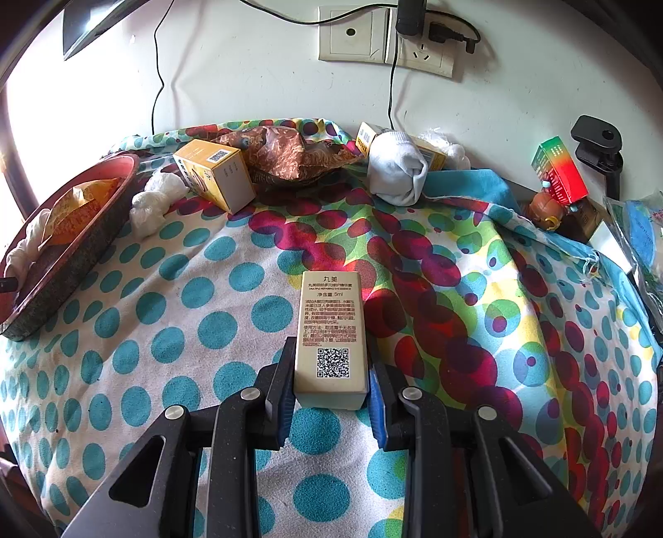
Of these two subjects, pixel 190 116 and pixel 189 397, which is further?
pixel 190 116

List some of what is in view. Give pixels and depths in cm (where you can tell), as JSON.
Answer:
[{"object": "red-and-green box", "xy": [559, 170]}, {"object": "rolled white sock", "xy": [397, 174], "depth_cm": 20.0}, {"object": "spotted cloth", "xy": [174, 344], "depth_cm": 12.8}, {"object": "beige box", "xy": [331, 327], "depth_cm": 11.0}, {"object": "crumpled brown wrapper", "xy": [290, 153], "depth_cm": 18.5}, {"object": "black clamp", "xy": [598, 141]}]

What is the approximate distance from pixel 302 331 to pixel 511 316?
0.126m

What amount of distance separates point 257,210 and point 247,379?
141mm

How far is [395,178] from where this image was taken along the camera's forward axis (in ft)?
0.663

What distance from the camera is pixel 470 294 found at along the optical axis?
15.7 centimetres

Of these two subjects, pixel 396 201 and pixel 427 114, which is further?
pixel 427 114

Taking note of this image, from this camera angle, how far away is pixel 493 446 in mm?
50

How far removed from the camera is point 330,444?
10.0 cm

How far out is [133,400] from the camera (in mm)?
102

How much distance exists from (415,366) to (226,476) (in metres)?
0.104

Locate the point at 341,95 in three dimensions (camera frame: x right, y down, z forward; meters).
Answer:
(0.016, -0.262, 0.288)

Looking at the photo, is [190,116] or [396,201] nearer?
[396,201]

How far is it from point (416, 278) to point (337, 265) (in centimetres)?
5.4

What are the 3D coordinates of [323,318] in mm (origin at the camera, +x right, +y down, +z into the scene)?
(-3, 16, 113)

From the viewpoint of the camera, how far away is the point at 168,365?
119 millimetres

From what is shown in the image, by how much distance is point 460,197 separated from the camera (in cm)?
20.5

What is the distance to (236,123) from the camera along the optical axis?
0.285 meters
